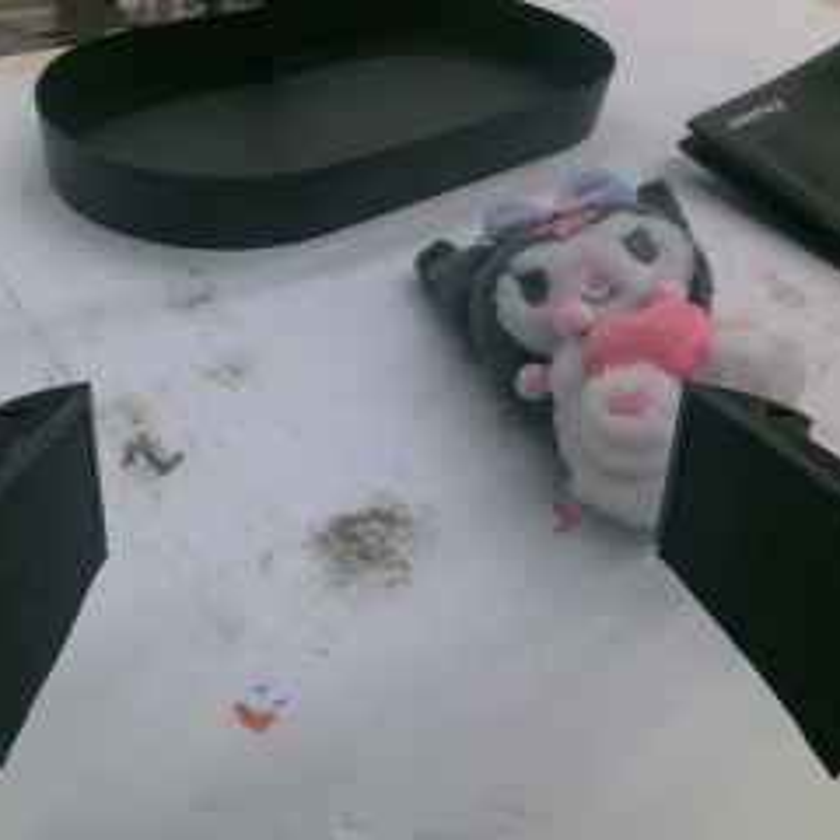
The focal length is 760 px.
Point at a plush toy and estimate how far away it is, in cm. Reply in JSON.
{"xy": [579, 288], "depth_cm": 20.3}
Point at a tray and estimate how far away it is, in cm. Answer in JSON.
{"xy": [250, 127], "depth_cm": 35.9}
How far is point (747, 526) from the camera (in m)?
0.09
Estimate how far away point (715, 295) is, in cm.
28.8
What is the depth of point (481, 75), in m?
0.42
